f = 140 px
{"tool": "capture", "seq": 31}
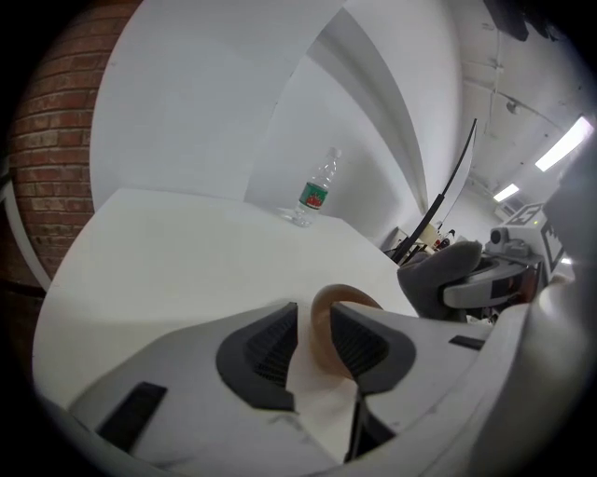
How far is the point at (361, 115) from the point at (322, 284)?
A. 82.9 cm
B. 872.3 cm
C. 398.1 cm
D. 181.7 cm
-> A
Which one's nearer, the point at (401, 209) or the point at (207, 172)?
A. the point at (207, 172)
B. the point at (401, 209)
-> A
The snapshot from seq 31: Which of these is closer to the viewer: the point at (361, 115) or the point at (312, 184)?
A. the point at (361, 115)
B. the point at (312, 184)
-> B
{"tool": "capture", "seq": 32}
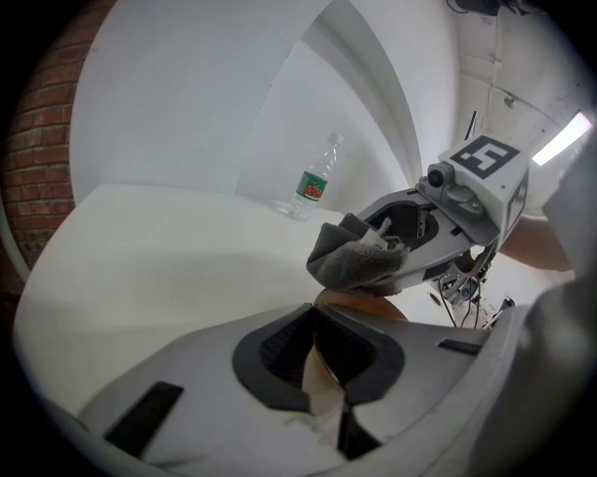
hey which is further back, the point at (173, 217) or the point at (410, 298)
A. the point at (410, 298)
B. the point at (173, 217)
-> A
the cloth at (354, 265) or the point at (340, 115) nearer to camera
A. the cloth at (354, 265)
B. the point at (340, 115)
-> A
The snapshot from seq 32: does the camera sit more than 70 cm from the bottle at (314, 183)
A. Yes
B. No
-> B
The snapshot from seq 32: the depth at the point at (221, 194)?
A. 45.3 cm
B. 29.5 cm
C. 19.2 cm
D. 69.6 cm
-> B
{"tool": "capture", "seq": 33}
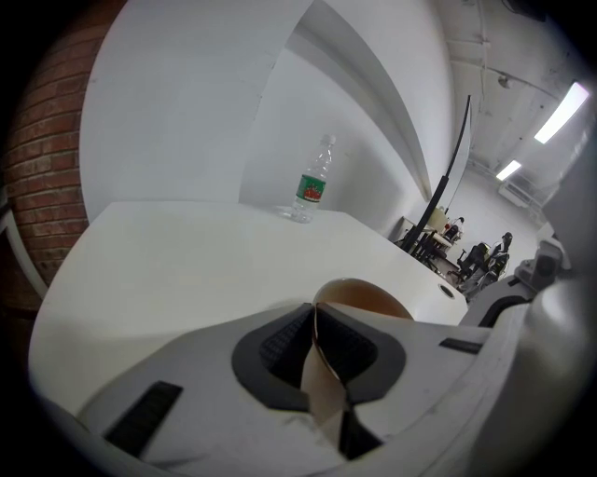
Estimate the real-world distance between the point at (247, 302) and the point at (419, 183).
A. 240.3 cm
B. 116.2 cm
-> A
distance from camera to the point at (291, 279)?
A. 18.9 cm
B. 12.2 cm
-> A
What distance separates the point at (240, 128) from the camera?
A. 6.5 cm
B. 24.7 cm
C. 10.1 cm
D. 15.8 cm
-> B
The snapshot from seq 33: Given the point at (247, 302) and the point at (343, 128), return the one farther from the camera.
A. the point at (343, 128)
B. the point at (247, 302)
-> A
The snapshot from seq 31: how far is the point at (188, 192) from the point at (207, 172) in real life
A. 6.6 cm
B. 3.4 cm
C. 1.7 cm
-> A
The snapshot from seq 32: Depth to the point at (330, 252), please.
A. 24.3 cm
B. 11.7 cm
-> B
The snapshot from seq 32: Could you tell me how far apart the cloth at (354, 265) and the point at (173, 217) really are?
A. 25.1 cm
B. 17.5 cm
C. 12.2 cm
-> A
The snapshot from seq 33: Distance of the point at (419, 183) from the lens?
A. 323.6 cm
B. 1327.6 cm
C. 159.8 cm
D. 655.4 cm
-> C
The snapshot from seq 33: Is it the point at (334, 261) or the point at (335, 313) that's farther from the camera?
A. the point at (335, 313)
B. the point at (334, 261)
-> B
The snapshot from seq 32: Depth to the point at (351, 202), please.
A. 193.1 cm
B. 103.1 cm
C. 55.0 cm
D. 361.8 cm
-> B
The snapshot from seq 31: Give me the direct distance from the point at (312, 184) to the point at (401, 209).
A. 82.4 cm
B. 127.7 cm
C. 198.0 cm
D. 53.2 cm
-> C
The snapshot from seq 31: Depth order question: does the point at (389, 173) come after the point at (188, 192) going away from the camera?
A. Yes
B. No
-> A
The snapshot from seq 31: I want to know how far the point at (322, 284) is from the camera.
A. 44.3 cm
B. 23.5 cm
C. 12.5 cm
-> B
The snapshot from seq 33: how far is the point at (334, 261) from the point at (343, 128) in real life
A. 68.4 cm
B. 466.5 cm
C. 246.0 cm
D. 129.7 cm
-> A
